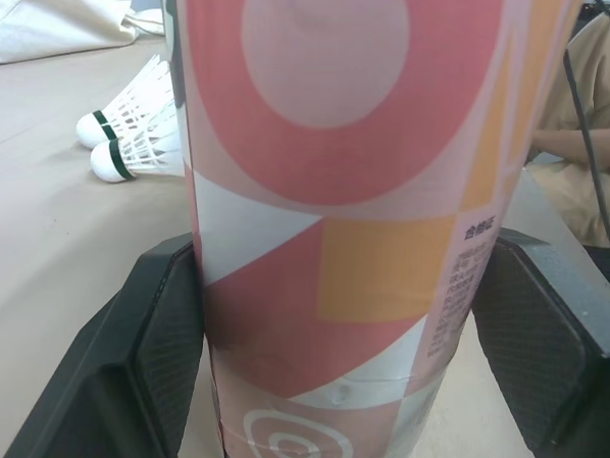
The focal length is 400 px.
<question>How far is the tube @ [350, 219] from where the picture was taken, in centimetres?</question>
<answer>5.6</answer>
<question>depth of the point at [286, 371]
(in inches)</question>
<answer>2.7</answer>
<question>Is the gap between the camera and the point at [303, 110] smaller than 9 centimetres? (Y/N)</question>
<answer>Y</answer>
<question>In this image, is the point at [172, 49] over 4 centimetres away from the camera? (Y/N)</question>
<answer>Y</answer>
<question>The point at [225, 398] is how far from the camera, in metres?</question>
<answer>0.084</answer>
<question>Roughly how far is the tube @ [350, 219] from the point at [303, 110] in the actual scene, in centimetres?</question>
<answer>1.6</answer>
